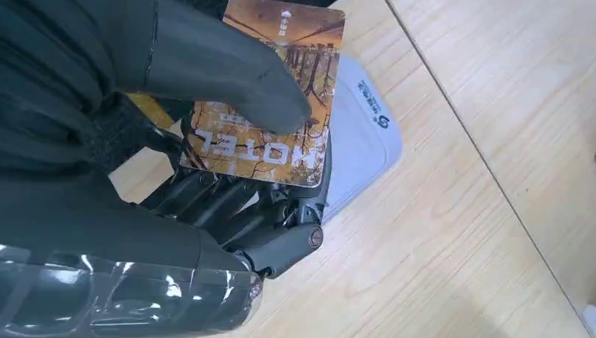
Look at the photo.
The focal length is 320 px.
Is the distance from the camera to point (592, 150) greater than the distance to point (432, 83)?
Yes

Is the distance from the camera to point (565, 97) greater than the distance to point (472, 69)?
Yes

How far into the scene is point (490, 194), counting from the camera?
292 mm

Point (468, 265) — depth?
289 mm

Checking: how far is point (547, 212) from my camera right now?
325 mm

